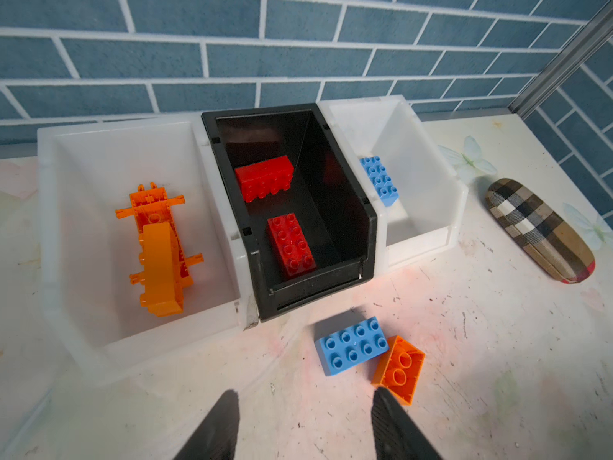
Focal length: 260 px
Now find how far the spot at (92,372) is from the spot at (366,86). I need it in meters. Answer in a sentence.
Measured point to point, the spot at (366,86) and the spot at (92,372) are 0.441 metres apart.

So how far away from us is the spot at (366,86) in this picture, in meters? Tell me briefly.
The spot at (366,86) sits 0.400 metres from the camera.

Roughly how far is the spot at (391,267) from the spot at (36,362) in the actual scene, in meters? Answer in a sentence.
A straight line from the spot at (391,267) to the spot at (36,362) would be 0.314 metres long.

So which is further, the spot at (523,356) or the spot at (101,370)? Answer in a sentence.
Of the spot at (523,356) and the spot at (101,370), the more distant from the viewpoint is the spot at (523,356).

